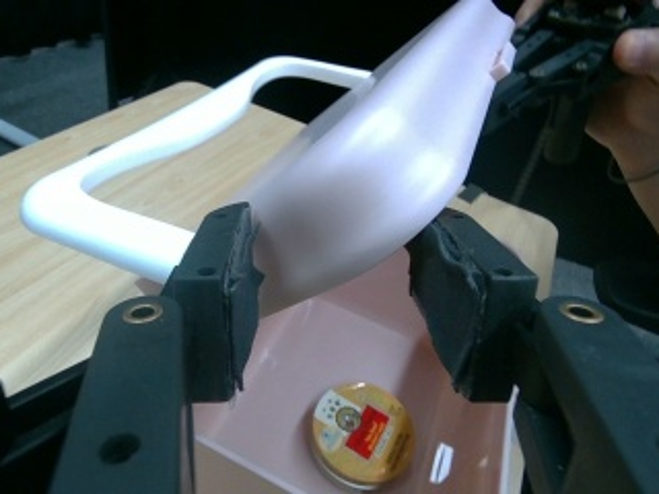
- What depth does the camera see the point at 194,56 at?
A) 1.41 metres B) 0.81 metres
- A)
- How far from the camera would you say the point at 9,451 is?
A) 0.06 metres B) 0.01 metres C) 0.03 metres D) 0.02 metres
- A)
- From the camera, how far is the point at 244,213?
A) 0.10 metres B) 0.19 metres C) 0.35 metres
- A)
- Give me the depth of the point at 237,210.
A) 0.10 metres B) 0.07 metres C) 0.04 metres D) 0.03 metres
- A)
